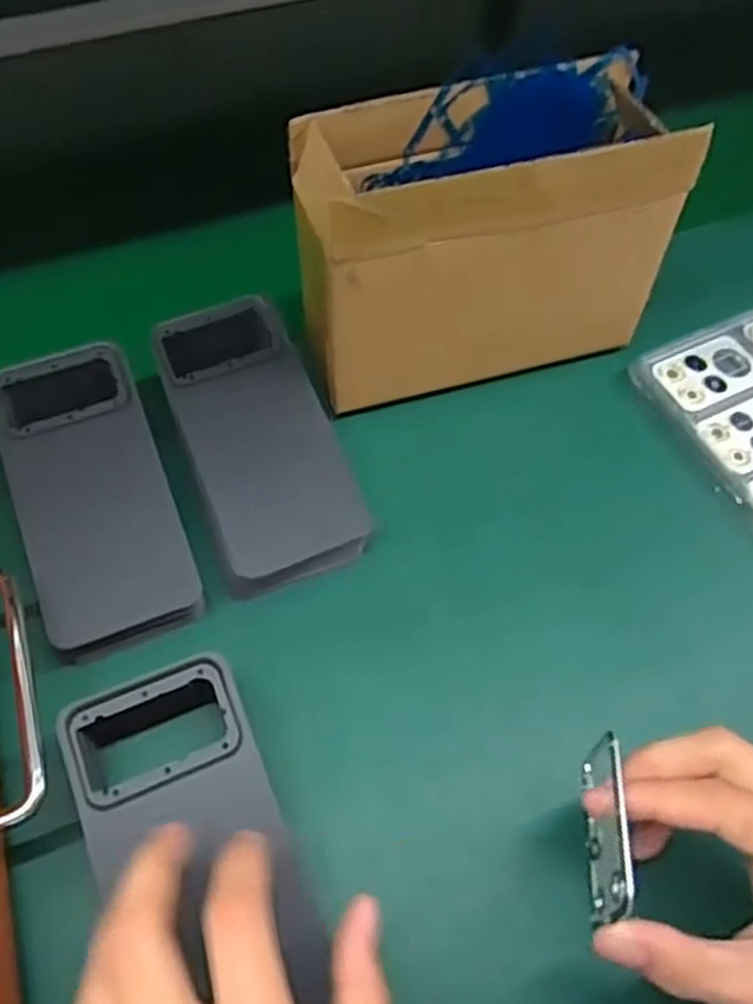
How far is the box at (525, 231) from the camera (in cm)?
43.0
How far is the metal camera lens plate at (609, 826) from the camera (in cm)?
28.5
